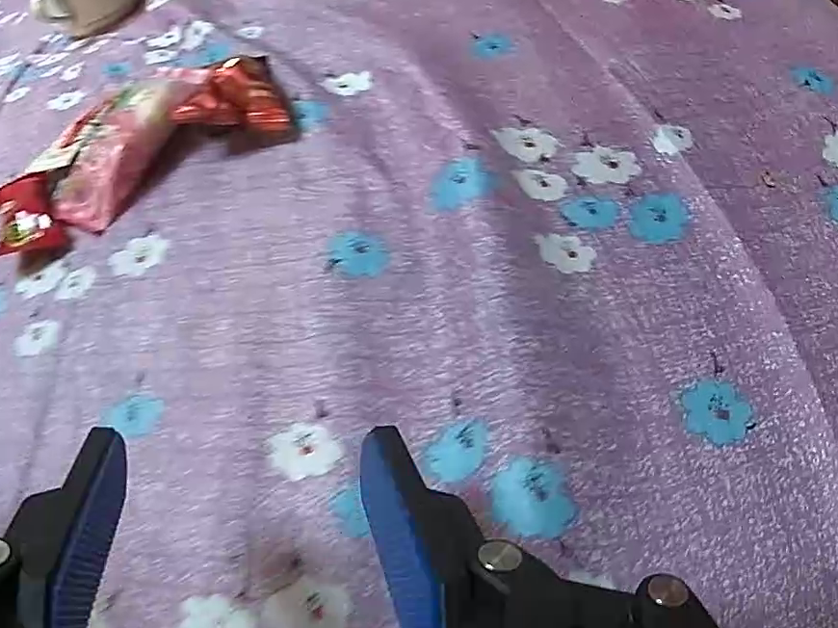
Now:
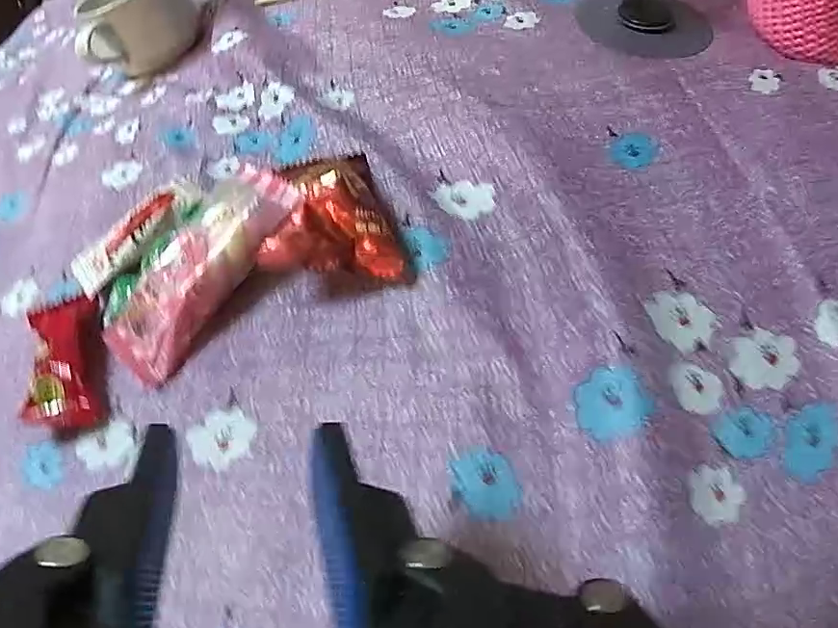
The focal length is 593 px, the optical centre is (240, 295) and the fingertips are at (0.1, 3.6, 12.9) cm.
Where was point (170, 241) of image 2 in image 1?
[105, 125]
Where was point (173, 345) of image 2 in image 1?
[111, 198]
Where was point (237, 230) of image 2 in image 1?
[157, 102]
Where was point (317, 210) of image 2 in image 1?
[219, 82]
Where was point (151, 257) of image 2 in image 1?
[90, 140]
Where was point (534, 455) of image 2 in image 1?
[399, 234]
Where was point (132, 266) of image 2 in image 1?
[75, 153]
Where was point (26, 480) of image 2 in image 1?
out of view
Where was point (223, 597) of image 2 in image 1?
[136, 367]
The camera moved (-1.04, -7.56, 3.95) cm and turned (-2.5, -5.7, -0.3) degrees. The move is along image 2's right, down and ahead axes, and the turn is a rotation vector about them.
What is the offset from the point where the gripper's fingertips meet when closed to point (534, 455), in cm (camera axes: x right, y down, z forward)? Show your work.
Match in image 1: (399, 234)
Lens distortion: too large to triangulate
Depth ≈ 15.1 cm
Right of the camera ≈ 8.4 cm
Down from the camera ≈ 4.6 cm
From the fingertips = (right, down, depth) - fingertips = (8.4, 4.6, 15.1) - (0.1, 3.6, 12.9) = (8.3, 1.0, 2.2) cm
Would the fingertips close on that exact spot? no
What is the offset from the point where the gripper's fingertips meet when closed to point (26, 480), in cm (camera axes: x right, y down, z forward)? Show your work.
Match in image 1: out of view, so can't triangulate
Depth ≈ 22.0 cm
Right of the camera ≈ -8.6 cm
Down from the camera ≈ 7.4 cm
From the fingertips = (right, down, depth) - fingertips = (-8.6, 7.4, 22.0) - (0.1, 3.6, 12.9) = (-8.7, 3.8, 9.1) cm
Would the fingertips close on that exact spot? no
